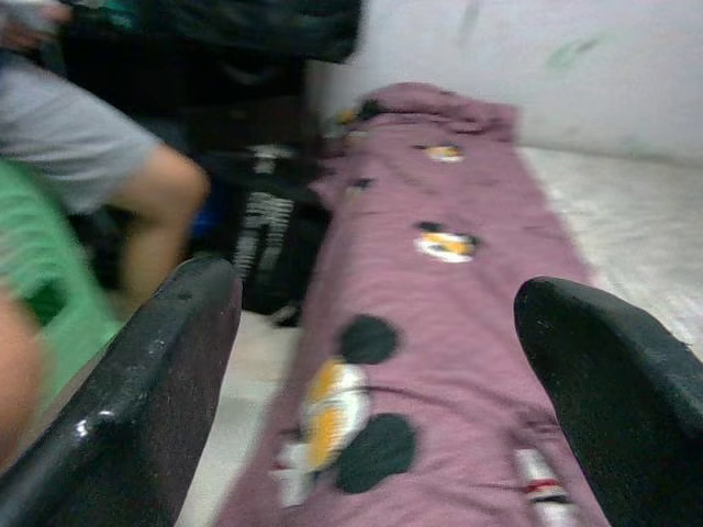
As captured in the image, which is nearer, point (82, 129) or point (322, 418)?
point (322, 418)

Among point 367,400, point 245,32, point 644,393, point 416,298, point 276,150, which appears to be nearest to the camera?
point 644,393

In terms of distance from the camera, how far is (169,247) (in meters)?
0.867

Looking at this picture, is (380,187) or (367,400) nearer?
(367,400)

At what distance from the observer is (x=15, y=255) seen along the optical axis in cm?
66.2

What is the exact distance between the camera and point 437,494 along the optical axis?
1.262 ft

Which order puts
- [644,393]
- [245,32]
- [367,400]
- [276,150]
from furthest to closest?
[276,150] > [245,32] > [367,400] > [644,393]

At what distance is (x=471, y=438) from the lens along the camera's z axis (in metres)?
0.431

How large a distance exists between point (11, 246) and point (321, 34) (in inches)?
26.06

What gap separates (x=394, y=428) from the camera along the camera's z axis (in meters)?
0.440

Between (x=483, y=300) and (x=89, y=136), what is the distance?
0.657m

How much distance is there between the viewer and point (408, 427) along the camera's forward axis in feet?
1.442

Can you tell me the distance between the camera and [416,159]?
1066mm

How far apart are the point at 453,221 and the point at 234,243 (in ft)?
1.727

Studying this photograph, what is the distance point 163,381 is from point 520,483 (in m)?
0.414

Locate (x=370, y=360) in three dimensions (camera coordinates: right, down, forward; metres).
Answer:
(0.019, 0.113, 0.517)

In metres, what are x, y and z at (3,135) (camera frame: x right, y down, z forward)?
(-0.485, -0.177, 0.614)

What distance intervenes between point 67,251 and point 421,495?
70.1cm

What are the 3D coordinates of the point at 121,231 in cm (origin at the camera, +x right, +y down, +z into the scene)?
(-44.7, -6.2, 85.2)

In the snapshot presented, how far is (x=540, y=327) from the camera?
0.307 ft

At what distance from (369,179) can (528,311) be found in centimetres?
86.2

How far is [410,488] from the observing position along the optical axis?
1.281 feet

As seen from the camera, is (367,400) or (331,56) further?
(331,56)
